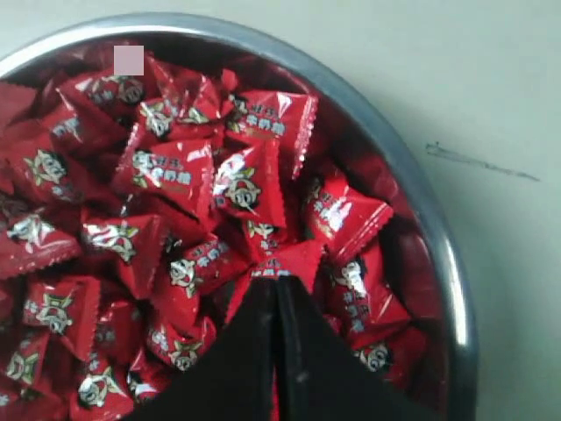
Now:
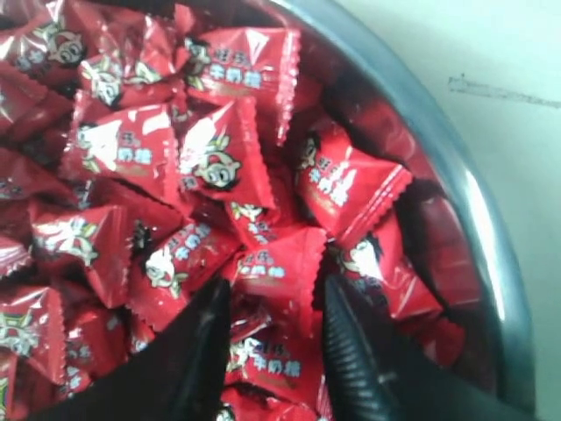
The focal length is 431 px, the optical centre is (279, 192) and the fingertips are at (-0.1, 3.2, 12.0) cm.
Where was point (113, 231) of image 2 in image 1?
[150, 235]
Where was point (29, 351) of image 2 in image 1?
[64, 329]
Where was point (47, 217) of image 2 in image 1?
[97, 220]
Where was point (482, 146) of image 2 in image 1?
[448, 198]
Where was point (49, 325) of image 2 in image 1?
[85, 308]
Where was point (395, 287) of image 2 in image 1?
[376, 300]
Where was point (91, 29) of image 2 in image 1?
[161, 80]
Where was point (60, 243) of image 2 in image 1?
[106, 240]
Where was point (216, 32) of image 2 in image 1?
[254, 92]
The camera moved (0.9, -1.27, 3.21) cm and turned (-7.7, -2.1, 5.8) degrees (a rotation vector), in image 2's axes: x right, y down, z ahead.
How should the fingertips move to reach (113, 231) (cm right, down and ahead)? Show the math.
In image 1: (150, 235)
Lens distortion: small
With the camera's turn undone = (150, 235) rotated by (7.7, 2.1, -5.8) degrees = (170, 189)
Disparity in x = 170 - 113 = 57 px
Pixels from centre = 170 - 279 = -109 px
Depth = (focal length * move right - pixels from centre * move ahead) / disparity = (431 * 0.9 - (-109) * 3.21) / 57 = (387.9 - (-349.89)) / 57 = 737.79 / 57 = 12.9 cm
Right of the camera = (x - centre x) * depth / focal length = (113 - 279) * 12.9 / 431 = -5.0 cm
Down from the camera = (y - centre y) * depth / focal length = (231 - 192) * 12.9 / 431 = 1.2 cm
From the fingertips = (right, down, depth) - fingertips = (-5.0, 1.2, 12.9) - (-0.1, 3.2, 12.0) = (-4.9, -2.0, 0.9) cm
Between the fingers? no
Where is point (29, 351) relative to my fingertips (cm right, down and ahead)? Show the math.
In image 1: (64, 329)
Lens distortion: small
With the camera's turn undone = (64, 329) rotated by (7.7, 2.1, -5.8) degrees = (102, 285)
Disparity in x = 102 - 29 = 73 px
Pixels from centre = 102 - 279 = -177 px
Depth = (focal length * move right - pixels from centre * move ahead) / disparity = (431 * 0.9 - (-177) * 3.21) / 73 = (387.9 - (-568.17)) / 73 = 956.07 / 73 = 13.1 cm
Right of the camera = (x - centre x) * depth / focal length = (29 - 279) * 13.1 / 431 = -7.6 cm
Down from the camera = (y - centre y) * depth / focal length = (351 - 192) * 13.1 / 431 = 4.8 cm
From the fingertips = (right, down, depth) - fingertips = (-7.6, 4.8, 13.1) - (-0.1, 3.2, 12.0) = (-7.5, 1.6, 1.1) cm
Between the fingers? no
